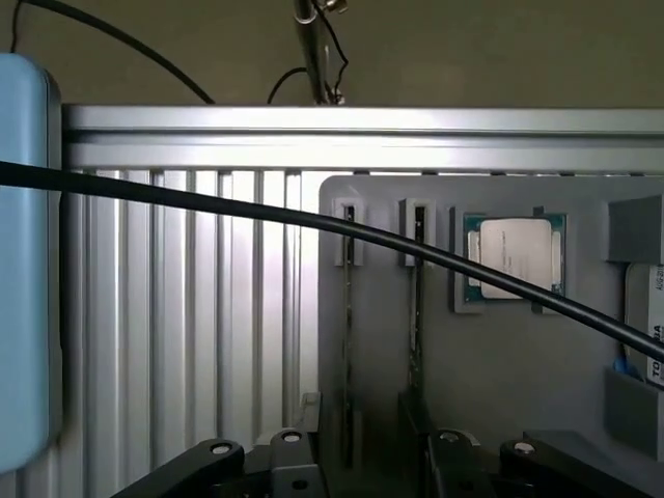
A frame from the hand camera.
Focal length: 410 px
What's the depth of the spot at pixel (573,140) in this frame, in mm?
It's 236mm away.

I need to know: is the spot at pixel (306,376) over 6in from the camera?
Yes.

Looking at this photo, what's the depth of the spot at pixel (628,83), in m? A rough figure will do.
Its depth is about 1.05m.

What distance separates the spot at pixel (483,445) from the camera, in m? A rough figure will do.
Depth: 0.23m.

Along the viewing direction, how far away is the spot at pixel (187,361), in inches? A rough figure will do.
Depth: 9in.

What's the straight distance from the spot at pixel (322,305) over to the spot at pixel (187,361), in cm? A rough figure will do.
Around 9cm, point to point.

